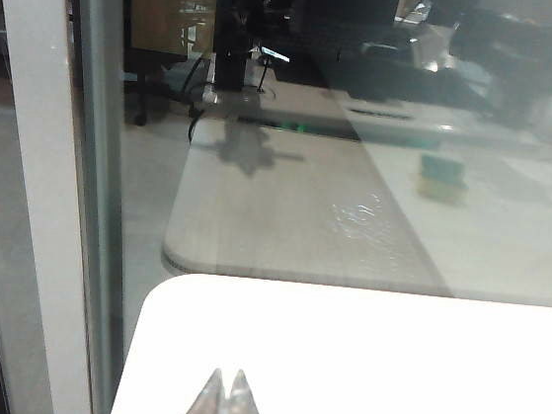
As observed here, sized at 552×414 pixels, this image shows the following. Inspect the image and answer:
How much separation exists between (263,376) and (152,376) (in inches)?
3.17

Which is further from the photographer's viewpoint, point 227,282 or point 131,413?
point 227,282

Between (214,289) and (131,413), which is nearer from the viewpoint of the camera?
(131,413)

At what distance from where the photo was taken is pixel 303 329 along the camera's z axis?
1.275 feet

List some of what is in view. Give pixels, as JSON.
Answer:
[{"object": "sponge", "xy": [441, 177]}]

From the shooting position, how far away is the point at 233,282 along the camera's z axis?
430 mm

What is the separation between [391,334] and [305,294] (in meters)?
0.085

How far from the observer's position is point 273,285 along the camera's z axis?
0.436 metres

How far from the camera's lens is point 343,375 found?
35.0 centimetres

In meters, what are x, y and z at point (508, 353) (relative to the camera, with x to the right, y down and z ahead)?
(0.207, 0.131, 0.404)

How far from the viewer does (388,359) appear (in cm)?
37.4

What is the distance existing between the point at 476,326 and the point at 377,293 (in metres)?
0.095

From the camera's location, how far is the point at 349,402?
32.9 centimetres

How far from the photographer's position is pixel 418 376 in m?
0.363

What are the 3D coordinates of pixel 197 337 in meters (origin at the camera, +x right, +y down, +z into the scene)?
(-0.064, 0.105, 0.361)

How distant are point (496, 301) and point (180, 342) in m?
0.351

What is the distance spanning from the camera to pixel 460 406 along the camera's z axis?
1.123 ft

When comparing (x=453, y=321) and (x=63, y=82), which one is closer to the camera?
(x=63, y=82)
